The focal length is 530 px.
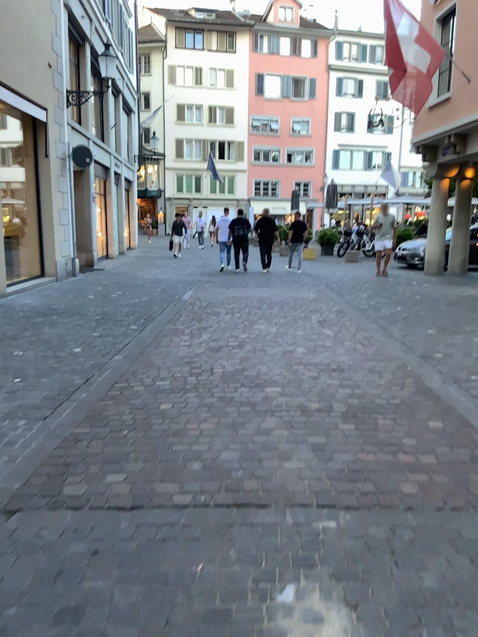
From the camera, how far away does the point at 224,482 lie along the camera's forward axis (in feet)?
8.52

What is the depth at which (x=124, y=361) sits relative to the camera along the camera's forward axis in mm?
4988

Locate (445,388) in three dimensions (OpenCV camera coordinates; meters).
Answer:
(1.65, 0.61, 4.20)

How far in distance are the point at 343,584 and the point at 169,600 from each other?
60 centimetres

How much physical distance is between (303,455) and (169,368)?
2066 mm

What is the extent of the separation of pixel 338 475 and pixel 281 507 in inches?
17.5

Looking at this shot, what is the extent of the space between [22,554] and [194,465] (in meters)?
0.98

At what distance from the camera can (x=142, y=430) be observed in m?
3.30

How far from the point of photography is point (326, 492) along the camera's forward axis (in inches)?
98.6

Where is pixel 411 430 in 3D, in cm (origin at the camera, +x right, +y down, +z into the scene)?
(108, 74, 329)

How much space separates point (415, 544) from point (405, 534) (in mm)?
74

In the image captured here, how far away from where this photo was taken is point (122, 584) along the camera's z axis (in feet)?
6.06

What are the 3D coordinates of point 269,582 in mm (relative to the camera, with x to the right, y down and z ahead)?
(109, 952, 1852)

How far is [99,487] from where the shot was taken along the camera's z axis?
2.57m

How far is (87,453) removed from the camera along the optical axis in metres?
2.98

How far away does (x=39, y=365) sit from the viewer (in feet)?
15.4

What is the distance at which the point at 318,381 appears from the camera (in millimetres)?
4297
